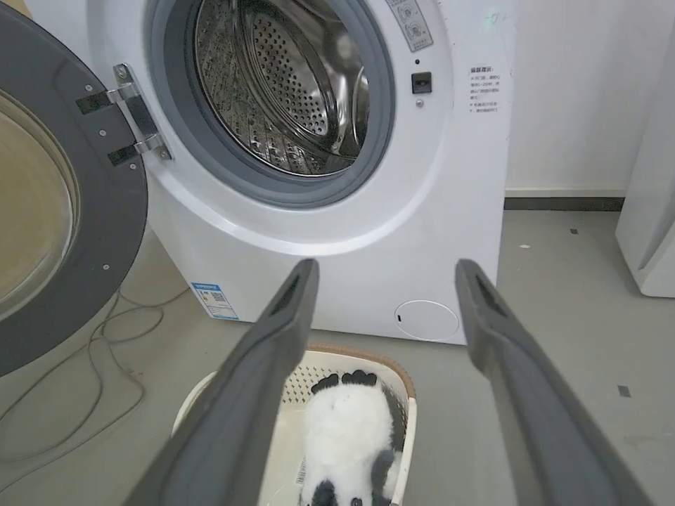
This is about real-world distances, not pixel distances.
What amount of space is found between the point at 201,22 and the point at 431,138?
1.206 ft

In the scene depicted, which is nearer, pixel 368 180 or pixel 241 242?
pixel 368 180

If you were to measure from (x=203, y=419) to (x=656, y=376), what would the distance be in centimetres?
73.3

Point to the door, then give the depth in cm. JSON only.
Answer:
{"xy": [115, 211], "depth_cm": 53.2}

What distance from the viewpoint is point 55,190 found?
1.577ft

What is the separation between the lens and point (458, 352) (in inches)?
25.27

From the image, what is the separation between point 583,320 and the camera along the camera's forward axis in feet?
2.060

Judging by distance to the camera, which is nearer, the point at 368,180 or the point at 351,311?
the point at 368,180

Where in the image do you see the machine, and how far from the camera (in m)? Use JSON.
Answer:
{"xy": [368, 245], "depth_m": 0.533}

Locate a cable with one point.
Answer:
(73, 394)

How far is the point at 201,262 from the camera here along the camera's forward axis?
70.3 cm

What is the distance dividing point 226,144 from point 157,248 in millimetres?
762

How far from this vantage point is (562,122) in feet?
2.474

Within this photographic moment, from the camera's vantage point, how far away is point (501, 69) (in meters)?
0.324

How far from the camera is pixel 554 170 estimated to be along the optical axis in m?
0.831

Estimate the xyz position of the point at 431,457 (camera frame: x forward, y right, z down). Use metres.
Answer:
(0.515, 0.143, 0.314)

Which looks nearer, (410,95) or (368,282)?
(410,95)

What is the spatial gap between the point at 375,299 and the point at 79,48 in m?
0.560

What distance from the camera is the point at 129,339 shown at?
0.894m

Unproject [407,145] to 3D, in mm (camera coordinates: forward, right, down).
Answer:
(431, 88, -138)
